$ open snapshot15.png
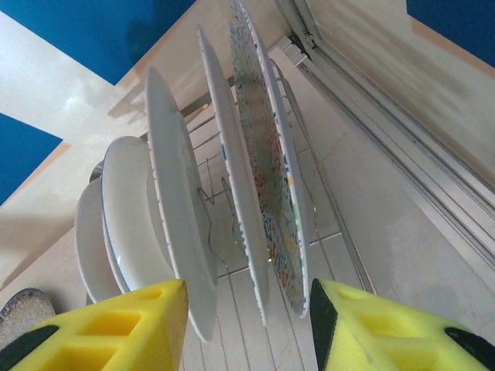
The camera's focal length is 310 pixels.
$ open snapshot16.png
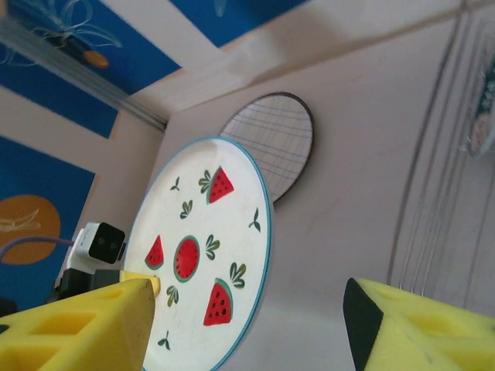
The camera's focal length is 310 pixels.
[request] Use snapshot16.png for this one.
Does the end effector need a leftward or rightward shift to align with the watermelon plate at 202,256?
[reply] left
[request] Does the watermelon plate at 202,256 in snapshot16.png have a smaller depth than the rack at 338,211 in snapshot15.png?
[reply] yes
